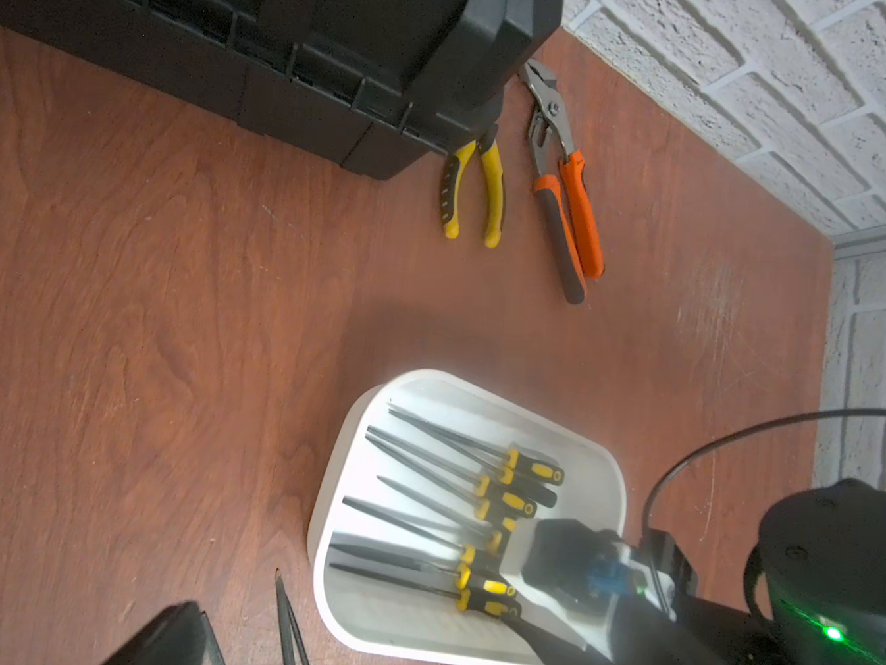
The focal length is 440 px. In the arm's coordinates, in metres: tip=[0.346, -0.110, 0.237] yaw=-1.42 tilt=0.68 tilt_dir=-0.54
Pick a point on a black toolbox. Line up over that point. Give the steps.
Black toolbox: at (336, 40)
Where the gripper would land: (252, 458)
Error right in the image ≈ 0.016 m
Error up in the image ≈ 0.192 m
Image right, in the arm's axes = (cos(yaw), sin(yaw)) = (cos(-1.42), sin(-1.42)) = (0.150, -0.989)
Image up, in the arm's axes = (-sin(yaw), cos(yaw)) = (0.989, 0.150)
Move = error right × image right + error up × image up = 0.016 × (0.150, -0.989) + 0.192 × (0.989, 0.150) = (0.192, 0.013) m
Target = tip + move = (0.346, -0.110) + (0.192, 0.013) = (0.538, -0.097) m
Length of the move = √(0.192² + 0.013²) = 0.192 m
Lined up already (within 0.02 m)? 0.192 ≥ 0.02, so no
